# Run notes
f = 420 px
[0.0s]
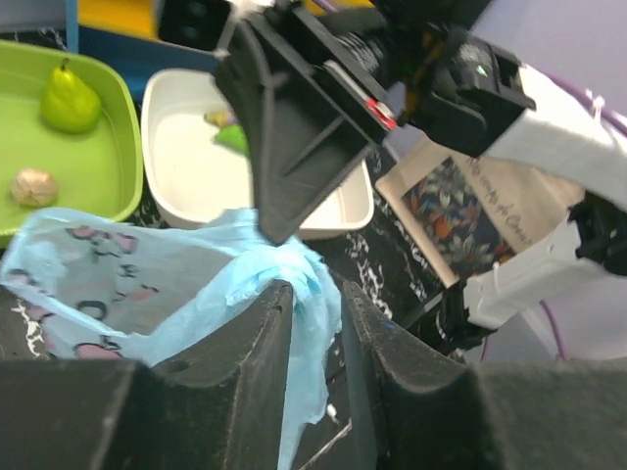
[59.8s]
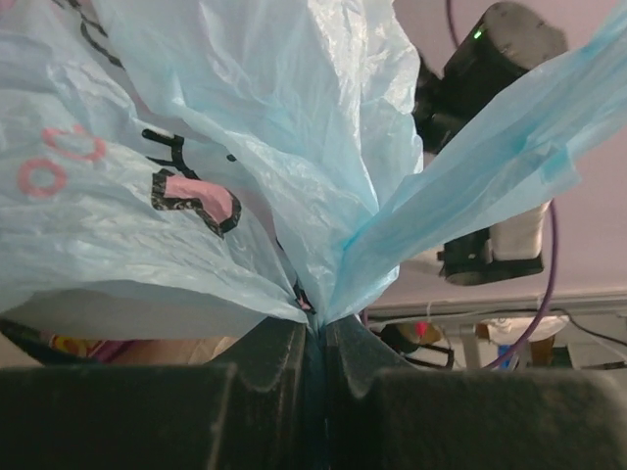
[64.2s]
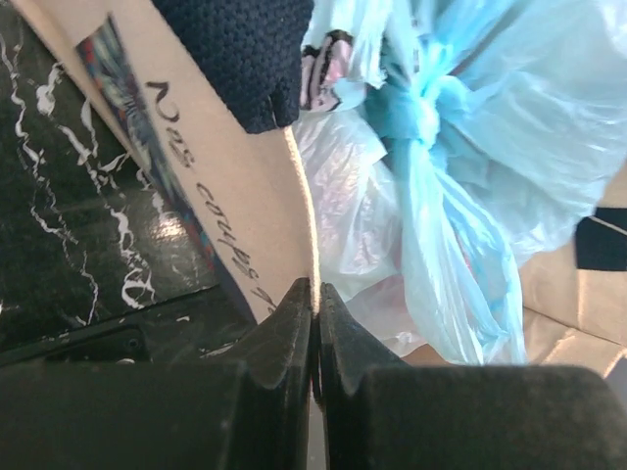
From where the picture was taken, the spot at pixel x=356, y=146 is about one hundred eighty-two millimetres away.
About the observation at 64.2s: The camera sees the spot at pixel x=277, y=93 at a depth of one hundred fourteen millimetres.
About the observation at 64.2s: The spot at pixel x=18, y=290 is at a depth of three hundred forty-one millimetres.
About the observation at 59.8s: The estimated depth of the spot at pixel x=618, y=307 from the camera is seven hundred sixteen millimetres.
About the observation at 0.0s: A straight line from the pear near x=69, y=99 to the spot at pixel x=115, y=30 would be one hundred ten millimetres long.
